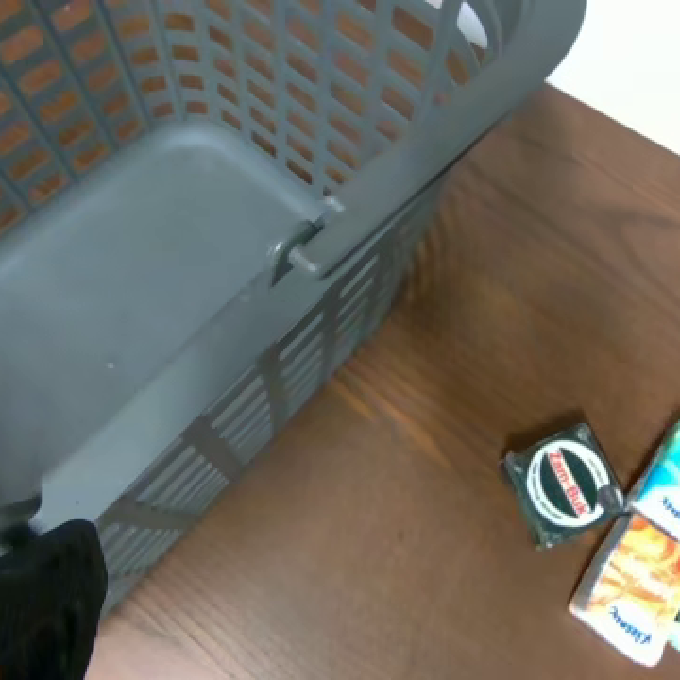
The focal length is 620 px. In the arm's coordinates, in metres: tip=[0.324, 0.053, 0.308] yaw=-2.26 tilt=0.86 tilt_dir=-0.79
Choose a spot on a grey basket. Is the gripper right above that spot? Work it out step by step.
Grey basket: at (187, 152)
Spot straight below the gripper: (335, 590)
Offset right in the image ≈ -0.126 m
Offset up in the image ≈ 0.309 m
Image right, in the arm's axes = (cos(yaw), sin(yaw)) = (cos(-2.26), sin(-2.26)) = (-0.636, -0.772)
Image up, in the arm's axes = (-sin(yaw), cos(yaw)) = (0.772, -0.636)
Move = offset right × image right + offset up × image up = -0.126 × (-0.636, -0.772) + 0.309 × (0.772, -0.636) = (0.319, -0.099) m
New position = tip + move = (0.324, 0.053) + (0.319, -0.099) = (0.643, -0.046) m
Length of the move = √(0.319² + (-0.099)²) = 0.334 m
Lined up (within 0.02 m)? 0.334 ≥ 0.02, so no
